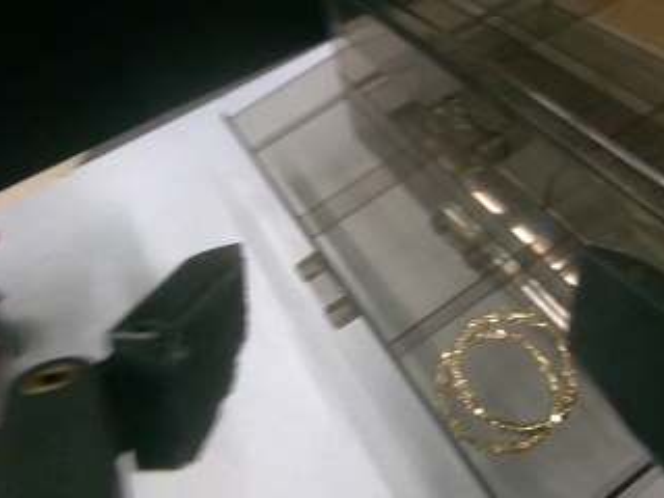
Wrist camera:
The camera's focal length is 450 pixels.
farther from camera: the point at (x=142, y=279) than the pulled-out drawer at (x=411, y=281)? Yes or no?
Yes
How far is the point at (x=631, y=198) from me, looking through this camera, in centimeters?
11.0 centimeters
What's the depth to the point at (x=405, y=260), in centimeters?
23.5 centimeters
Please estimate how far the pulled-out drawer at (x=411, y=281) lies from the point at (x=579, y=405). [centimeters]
9.2 centimeters
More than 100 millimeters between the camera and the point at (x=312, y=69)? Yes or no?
Yes
